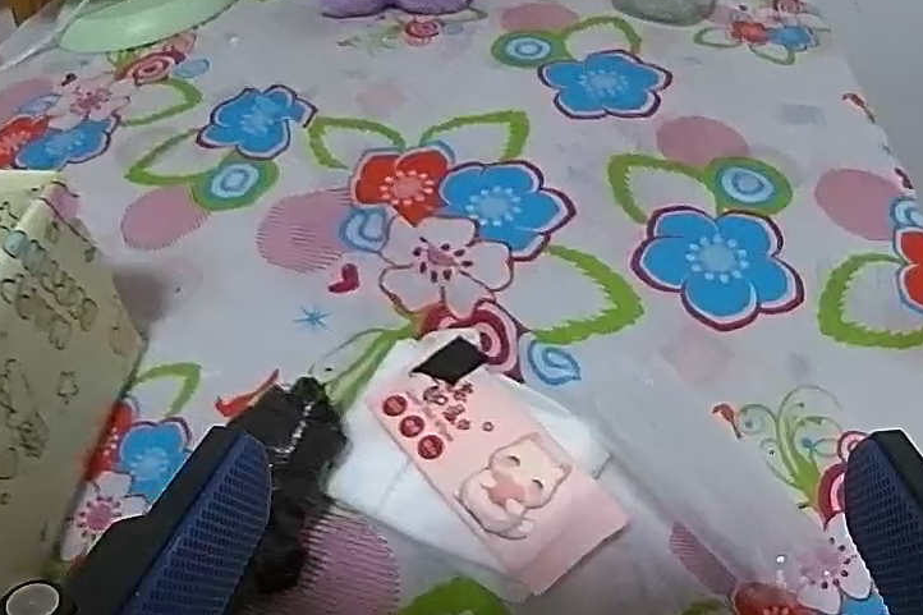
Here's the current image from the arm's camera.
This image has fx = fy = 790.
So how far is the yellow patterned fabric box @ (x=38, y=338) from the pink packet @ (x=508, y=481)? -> roughly 17.2 centimetres
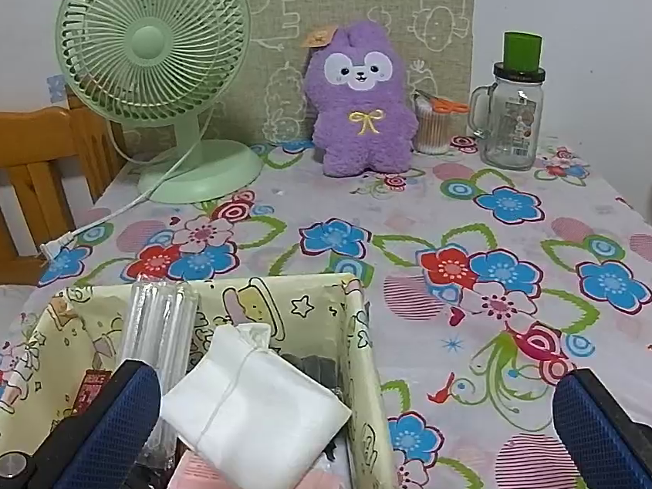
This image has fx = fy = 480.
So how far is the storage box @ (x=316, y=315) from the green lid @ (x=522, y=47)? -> roughly 47.1 centimetres
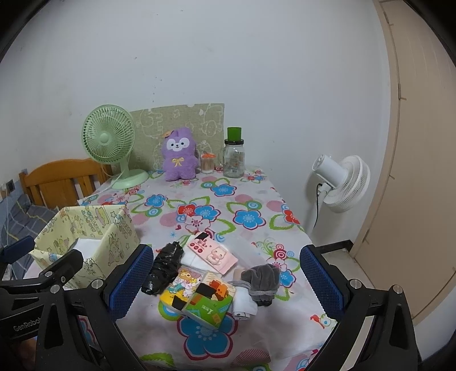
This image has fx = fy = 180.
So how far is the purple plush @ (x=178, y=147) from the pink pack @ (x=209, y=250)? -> roughly 46.8 centimetres
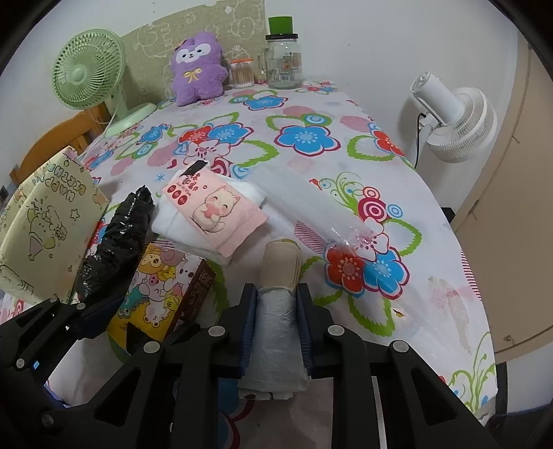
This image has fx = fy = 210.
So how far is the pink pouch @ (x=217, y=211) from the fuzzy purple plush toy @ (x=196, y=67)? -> roughly 45.6 centimetres
